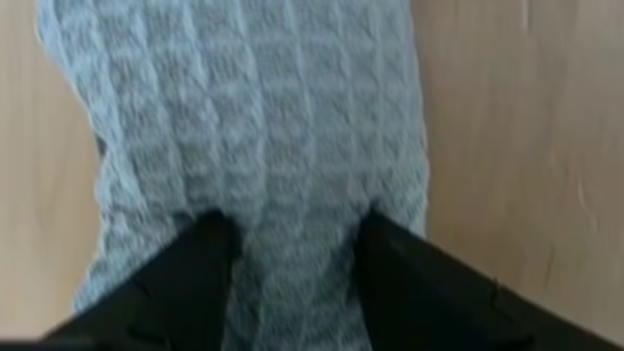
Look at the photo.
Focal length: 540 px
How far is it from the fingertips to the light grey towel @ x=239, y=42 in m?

Around 0.043 m.

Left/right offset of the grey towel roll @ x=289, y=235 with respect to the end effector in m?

Left: 0.004 m.

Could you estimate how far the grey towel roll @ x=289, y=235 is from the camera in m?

Around 0.094 m.

